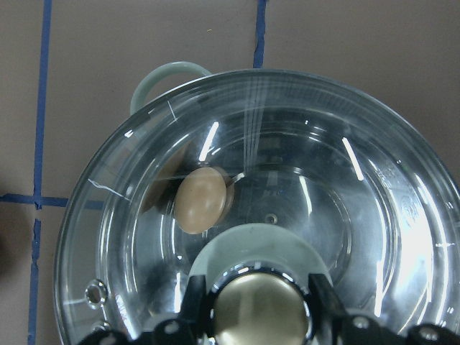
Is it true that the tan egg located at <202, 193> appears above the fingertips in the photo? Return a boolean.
True.

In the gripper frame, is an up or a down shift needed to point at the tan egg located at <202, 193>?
You'd move up.

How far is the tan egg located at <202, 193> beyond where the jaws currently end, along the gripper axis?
12.1 centimeters ahead.

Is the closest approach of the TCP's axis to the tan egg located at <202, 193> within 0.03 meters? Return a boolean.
false

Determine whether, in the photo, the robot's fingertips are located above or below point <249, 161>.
In the photo, the robot's fingertips are below point <249, 161>.

